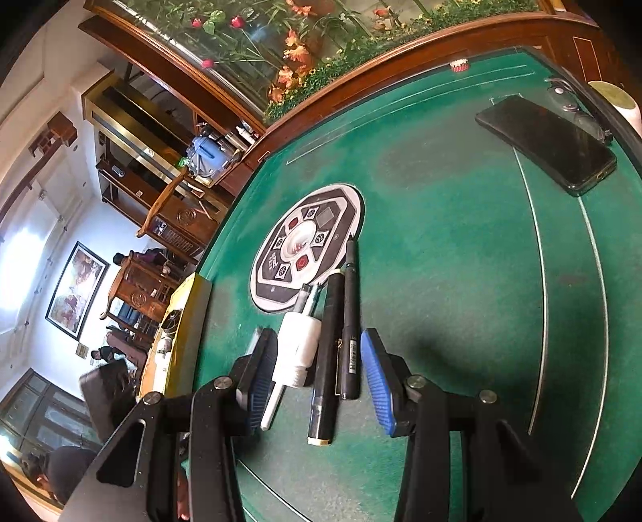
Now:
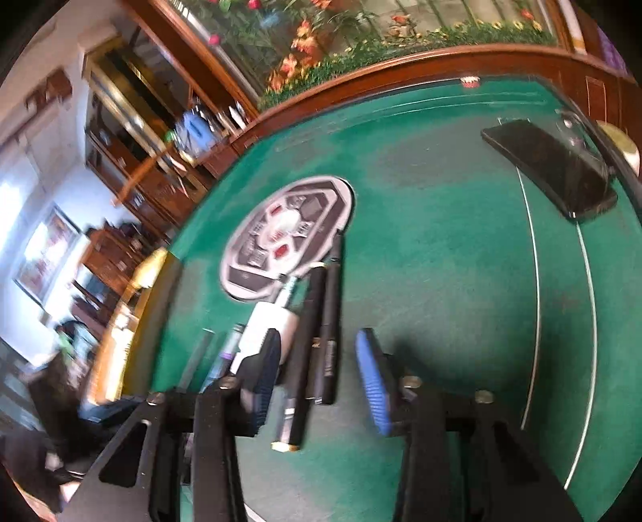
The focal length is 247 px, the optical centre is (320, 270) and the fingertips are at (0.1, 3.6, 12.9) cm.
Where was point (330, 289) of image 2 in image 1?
[348, 293]
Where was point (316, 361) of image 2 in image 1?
[341, 360]
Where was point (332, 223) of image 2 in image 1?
[345, 230]
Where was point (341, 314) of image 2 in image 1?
[360, 316]
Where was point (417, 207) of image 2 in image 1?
[421, 204]
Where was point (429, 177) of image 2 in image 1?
[431, 172]
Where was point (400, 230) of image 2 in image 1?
[407, 229]
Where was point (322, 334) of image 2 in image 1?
[344, 335]
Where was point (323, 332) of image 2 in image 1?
[345, 333]
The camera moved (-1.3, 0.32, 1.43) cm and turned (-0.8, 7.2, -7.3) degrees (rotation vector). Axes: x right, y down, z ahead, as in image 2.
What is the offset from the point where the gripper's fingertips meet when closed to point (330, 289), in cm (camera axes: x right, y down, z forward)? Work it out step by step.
Match in image 1: (348, 293)
Lens distortion: small
With the camera's turn undone = (348, 293) rotated by (0.8, -7.2, 7.3) degrees = (314, 291)
Disparity in x = 314 − 330 = -16 px
Pixels from centre = 314 − 320 = -6 px
Depth = (focal length × move right − pixels from centre × move ahead) ÷ disparity = (247 × (-1.3) − (-6) × 1.43) ÷ (-16) = (-321.1 − (-8.58)) ÷ (-16) = -312.52 ÷ (-16) = 19.5 cm
Right of the camera = (x − centre x) × depth ÷ focal length = (330 − 320) × 19.5 ÷ 247 = 0.8 cm
Down from the camera = (y − centre y) × depth ÷ focal length = (289 − 270) × 19.5 ÷ 247 = 1.5 cm
Offset = (right, down, depth) − fingertips = (0.8, 1.5, 19.5) − (0.1, 3.6, 12.9) = (0.7, -2.1, 6.6) cm
Between the fingers? no
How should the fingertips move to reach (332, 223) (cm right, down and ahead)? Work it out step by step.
Match in image 1: (345, 230)
Lens distortion: small
With the camera's turn undone = (345, 230) rotated by (0.8, -7.2, 7.3) degrees = (319, 228)
Disparity in x = 319 − 332 = -13 px
Pixels from centre = 319 − 320 = -1 px
Depth = (focal length × move right − pixels from centre × move ahead) ÷ disparity = (247 × (-1.3) − (-1) × 1.43) ÷ (-13) = (-321.1 − (-1.43)) ÷ (-13) = -319.67 ÷ (-13) = 24.6 cm
Right of the camera = (x − centre x) × depth ÷ focal length = (332 − 320) × 24.6 ÷ 247 = 1.2 cm
Down from the camera = (y − centre y) × depth ÷ focal length = (223 − 270) × 24.6 ÷ 247 = -4.7 cm
Offset = (right, down, depth) − fingertips = (1.2, -4.7, 24.6) − (0.1, 3.6, 12.9) = (1.1, -8.3, 11.7) cm
Between the fingers? no
